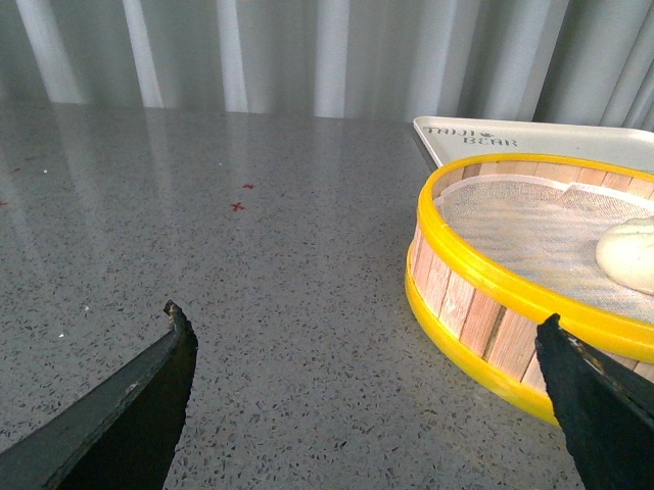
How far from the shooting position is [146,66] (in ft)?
2.084

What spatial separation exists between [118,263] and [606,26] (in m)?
0.713

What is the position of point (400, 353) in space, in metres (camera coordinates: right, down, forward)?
(0.043, 0.060, 0.238)

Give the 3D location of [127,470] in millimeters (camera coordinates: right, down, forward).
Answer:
(-35, 38, 71)

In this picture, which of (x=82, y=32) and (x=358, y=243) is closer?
(x=358, y=243)

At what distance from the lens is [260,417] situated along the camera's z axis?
198mm

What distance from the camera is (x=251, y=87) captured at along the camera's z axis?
656 millimetres

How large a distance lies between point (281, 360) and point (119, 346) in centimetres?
9.4

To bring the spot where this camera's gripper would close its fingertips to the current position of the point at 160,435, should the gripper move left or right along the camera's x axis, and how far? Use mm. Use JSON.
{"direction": "left", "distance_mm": 43}

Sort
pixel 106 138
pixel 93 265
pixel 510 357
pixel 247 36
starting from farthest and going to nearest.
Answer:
pixel 247 36, pixel 106 138, pixel 93 265, pixel 510 357

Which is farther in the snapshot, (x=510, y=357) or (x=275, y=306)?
(x=275, y=306)

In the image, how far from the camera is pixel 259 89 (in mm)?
664

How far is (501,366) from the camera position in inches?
8.26

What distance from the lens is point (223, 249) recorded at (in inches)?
12.71

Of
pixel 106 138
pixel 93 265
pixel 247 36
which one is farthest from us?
pixel 247 36

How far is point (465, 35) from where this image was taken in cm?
61.5

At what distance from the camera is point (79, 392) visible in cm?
20.5

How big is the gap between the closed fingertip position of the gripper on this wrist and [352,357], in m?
0.139

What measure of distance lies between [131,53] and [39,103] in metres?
0.193

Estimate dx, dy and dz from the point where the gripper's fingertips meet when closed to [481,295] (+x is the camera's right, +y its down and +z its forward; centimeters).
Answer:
(6.8, 0.4, 10.3)

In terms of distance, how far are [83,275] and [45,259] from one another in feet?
0.133

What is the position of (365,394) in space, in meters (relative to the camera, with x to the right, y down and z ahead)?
(0.020, 0.075, 0.212)

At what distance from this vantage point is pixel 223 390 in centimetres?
21.1

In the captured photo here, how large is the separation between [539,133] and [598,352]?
0.685m

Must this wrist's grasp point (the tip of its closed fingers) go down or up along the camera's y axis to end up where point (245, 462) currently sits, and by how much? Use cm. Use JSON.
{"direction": "down", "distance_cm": 7.5}

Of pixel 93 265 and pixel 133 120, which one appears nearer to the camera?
pixel 93 265

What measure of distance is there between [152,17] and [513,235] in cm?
60.2
